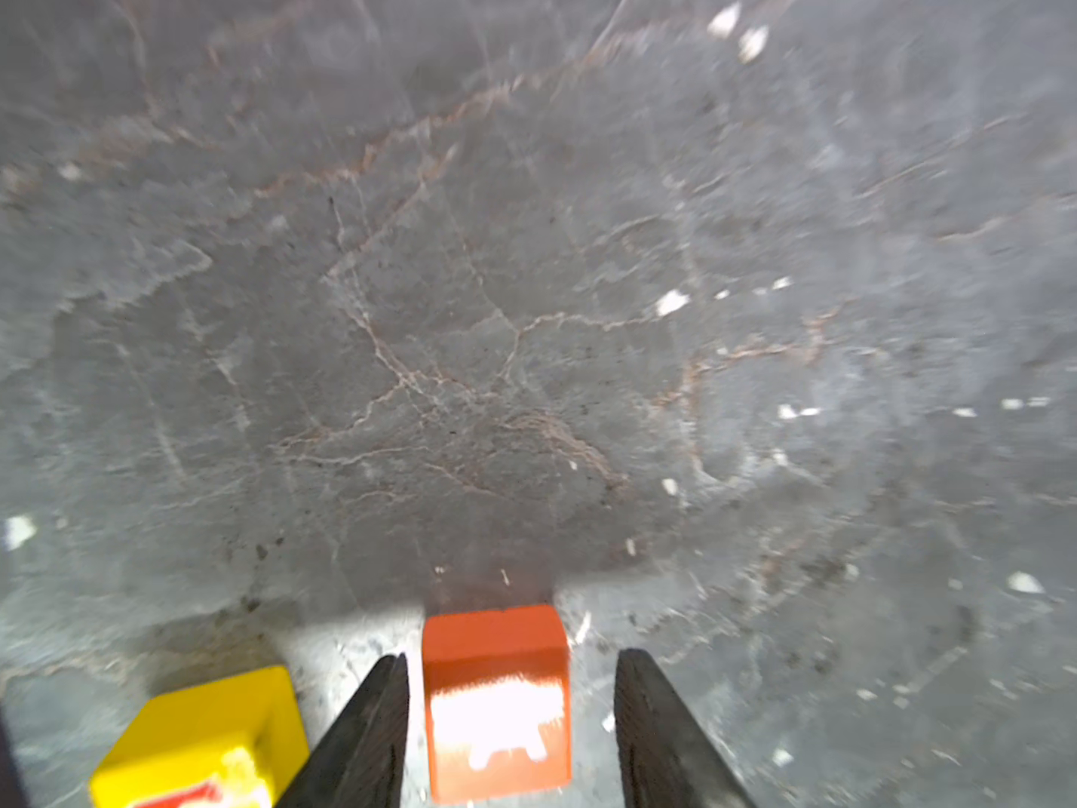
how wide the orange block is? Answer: 2.9 cm
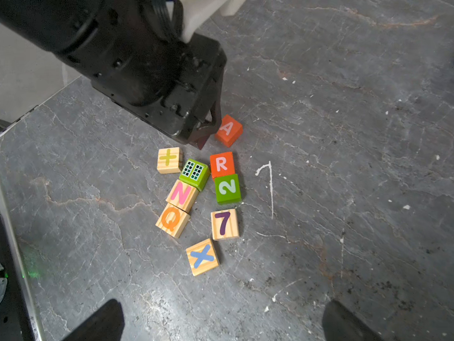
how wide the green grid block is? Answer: 3.3 cm
